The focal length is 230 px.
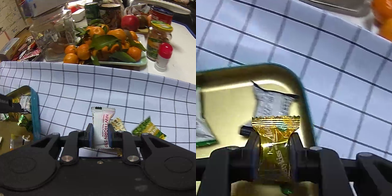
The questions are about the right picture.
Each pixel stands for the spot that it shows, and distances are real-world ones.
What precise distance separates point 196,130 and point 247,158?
13.5 centimetres

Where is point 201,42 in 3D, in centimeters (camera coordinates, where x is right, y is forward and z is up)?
(-11.0, 24.9, 6.5)

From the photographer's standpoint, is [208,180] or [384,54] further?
[384,54]

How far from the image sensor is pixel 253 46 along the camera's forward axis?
0.848 ft

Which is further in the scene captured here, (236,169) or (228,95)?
(228,95)

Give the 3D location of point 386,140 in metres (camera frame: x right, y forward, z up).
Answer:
(0.109, 0.251, -0.051)

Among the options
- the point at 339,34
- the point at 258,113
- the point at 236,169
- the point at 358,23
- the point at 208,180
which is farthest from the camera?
the point at 358,23

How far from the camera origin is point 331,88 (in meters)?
0.264

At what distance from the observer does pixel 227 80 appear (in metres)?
0.252

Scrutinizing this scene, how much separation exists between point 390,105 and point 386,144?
4.7 cm

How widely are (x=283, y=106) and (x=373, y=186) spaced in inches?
6.46

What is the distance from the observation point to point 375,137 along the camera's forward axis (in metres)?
0.252

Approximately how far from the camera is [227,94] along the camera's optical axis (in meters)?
0.255

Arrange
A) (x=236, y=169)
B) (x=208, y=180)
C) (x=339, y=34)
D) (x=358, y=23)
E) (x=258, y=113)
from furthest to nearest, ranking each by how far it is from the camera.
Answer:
(x=358, y=23), (x=339, y=34), (x=258, y=113), (x=236, y=169), (x=208, y=180)

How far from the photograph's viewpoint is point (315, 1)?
0.307m

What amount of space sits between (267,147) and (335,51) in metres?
0.156

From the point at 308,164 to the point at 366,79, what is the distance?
18.6 centimetres

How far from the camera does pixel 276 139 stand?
5.74 inches

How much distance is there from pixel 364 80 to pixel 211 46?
186mm

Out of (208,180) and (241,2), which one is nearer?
(208,180)

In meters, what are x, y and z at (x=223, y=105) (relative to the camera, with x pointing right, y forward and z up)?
(-0.079, 0.250, -0.008)

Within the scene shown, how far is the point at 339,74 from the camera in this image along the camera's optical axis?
0.264 m

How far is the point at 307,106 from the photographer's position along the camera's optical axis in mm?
223
